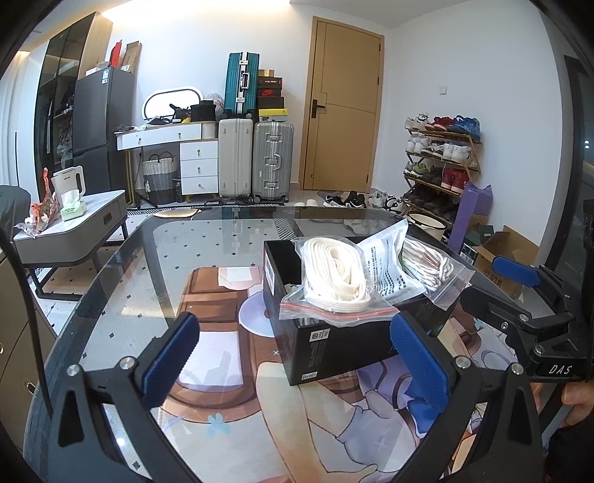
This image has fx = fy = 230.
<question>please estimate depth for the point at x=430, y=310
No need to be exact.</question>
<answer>7 inches</answer>
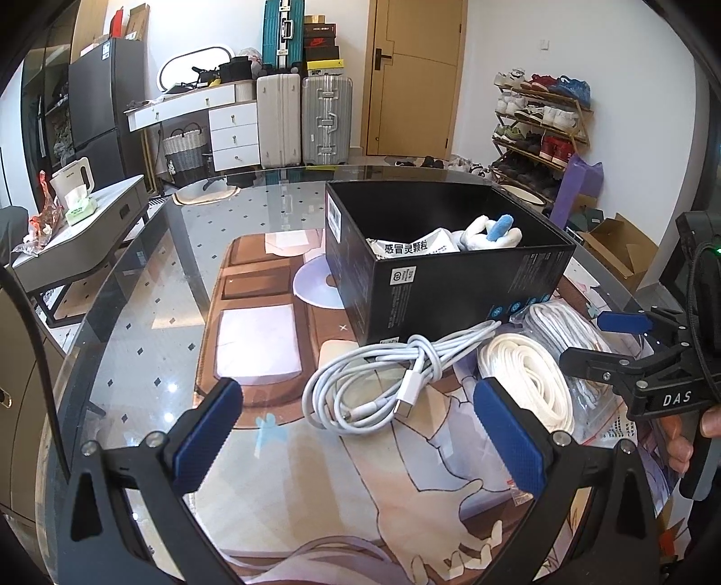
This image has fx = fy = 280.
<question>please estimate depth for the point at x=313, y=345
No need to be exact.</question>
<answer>7 inches</answer>
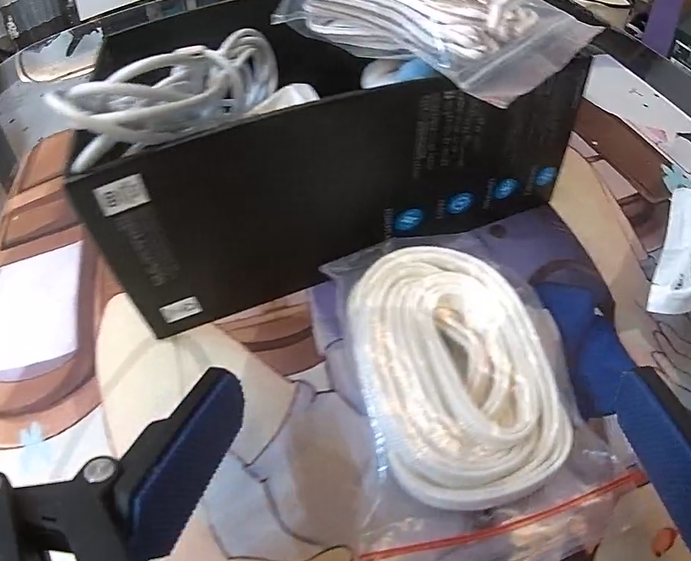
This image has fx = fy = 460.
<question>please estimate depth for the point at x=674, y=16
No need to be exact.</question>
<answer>37 inches</answer>
